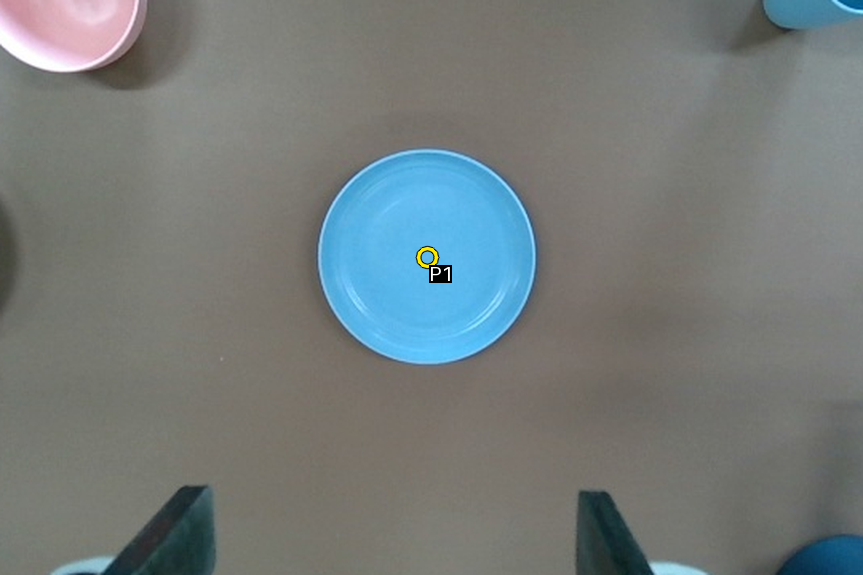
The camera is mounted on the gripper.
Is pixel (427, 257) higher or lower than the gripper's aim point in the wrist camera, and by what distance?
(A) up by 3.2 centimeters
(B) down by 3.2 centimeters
(A) up by 3.2 centimeters
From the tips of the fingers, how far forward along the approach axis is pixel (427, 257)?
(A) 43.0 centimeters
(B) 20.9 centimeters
(A) 43.0 centimeters
